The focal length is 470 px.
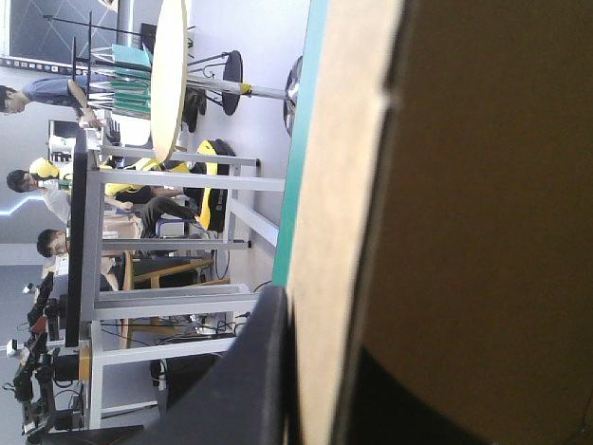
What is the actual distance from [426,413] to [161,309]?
7.515 feet

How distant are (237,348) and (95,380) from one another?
7.798ft

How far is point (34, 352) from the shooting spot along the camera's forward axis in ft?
6.792

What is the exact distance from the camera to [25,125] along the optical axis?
16.817ft

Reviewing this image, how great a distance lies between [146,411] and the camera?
289.0 cm

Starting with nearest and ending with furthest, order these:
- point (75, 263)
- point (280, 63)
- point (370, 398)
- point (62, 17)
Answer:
point (370, 398), point (75, 263), point (280, 63), point (62, 17)

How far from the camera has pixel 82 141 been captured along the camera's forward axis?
221.9 cm

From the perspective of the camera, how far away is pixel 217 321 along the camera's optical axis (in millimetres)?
3413

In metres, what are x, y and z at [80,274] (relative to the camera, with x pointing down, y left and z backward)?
(0.223, 0.927, -2.032)

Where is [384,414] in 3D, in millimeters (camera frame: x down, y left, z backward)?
(27, -12, -67)

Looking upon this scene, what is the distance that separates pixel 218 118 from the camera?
4.205m

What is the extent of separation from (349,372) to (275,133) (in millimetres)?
3047

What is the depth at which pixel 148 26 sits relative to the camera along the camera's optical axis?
200.37 inches

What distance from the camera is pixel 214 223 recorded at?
379.5 centimetres

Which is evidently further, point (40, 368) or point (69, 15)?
point (69, 15)

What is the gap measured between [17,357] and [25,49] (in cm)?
411.1

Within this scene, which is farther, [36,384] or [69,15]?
[69,15]

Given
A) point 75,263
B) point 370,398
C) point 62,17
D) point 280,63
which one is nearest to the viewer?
point 370,398

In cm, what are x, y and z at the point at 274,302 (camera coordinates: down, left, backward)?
(1.8, 0.5, -10.6)

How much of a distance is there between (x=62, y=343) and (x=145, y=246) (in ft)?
4.096

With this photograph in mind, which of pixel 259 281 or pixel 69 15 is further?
pixel 69 15

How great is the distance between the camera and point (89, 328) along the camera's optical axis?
227.7 cm

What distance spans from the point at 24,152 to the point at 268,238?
3778mm
